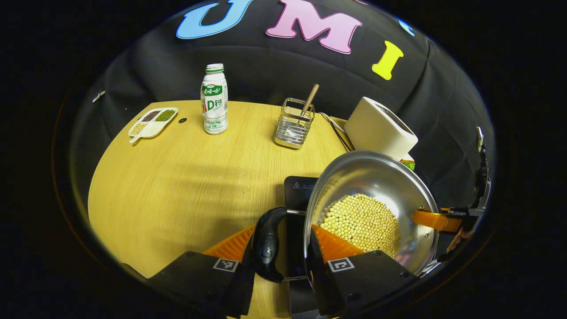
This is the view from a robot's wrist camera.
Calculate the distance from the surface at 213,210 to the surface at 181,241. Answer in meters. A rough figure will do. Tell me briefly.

The 3D distance between the surface at 213,210 and the surface at 181,241 comes to 0.09 m.

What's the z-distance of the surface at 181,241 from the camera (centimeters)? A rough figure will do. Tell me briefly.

In camera coordinates, the surface at 181,241 has a depth of 15 cm.

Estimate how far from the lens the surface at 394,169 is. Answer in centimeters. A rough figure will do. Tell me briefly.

From where the picture was taken, the surface at 394,169 is about 20 cm away.

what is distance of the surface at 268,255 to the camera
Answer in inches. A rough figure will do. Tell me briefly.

The distance between the lens and the surface at 268,255 is 3 in.

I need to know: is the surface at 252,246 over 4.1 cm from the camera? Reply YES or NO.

YES

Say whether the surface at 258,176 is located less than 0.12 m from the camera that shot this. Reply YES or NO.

NO

